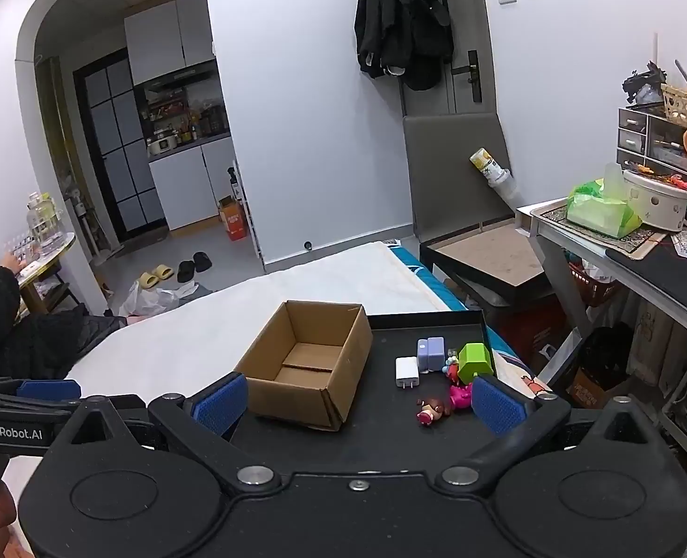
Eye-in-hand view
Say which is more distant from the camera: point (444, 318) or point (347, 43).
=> My answer is point (347, 43).
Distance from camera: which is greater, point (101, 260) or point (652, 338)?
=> Point (101, 260) is more distant.
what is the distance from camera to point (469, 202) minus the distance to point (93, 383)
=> Looks like 35.9 centimeters.
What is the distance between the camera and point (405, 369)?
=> 49.5 centimeters from the camera.
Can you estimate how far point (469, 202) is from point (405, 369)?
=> About 66.3 centimeters, straight-line.
